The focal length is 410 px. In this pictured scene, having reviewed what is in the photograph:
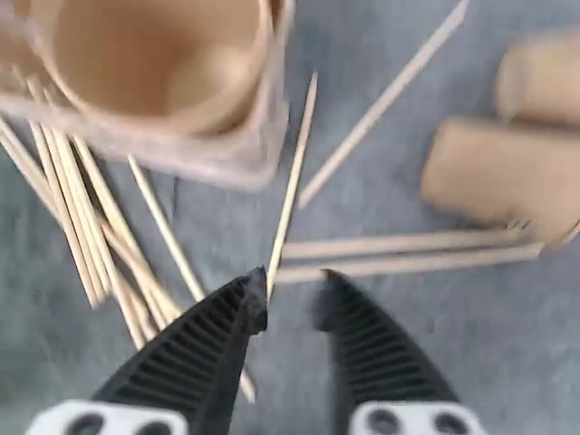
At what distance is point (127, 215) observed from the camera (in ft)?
0.977

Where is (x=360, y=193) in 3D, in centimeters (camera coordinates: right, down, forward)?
(4.5, -1.8, 30.0)

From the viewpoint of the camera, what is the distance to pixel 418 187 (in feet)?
0.987

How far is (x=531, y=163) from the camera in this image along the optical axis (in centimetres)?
24.0

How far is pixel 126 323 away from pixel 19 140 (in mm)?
161

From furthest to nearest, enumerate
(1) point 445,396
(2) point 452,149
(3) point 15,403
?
(3) point 15,403, (2) point 452,149, (1) point 445,396

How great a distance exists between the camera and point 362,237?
297 mm

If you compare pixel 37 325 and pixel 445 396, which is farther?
pixel 37 325

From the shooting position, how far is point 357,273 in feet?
0.968

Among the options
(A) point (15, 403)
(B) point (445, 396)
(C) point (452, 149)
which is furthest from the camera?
(A) point (15, 403)

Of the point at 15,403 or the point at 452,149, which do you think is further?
the point at 15,403

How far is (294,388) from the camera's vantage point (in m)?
0.290

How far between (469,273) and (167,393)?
0.259 metres

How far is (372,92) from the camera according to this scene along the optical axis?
31.0 centimetres

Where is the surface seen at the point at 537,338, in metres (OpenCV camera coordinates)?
(0.171, 0.086, 0.293)

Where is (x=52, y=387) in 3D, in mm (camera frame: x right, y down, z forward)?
(-174, 120, 289)

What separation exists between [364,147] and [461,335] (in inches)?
6.00

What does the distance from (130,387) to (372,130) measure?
0.260m

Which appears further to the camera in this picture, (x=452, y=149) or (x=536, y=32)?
(x=536, y=32)

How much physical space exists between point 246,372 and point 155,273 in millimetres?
96

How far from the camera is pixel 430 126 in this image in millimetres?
307

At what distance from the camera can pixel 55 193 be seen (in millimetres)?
301

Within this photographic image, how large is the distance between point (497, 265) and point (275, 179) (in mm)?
172
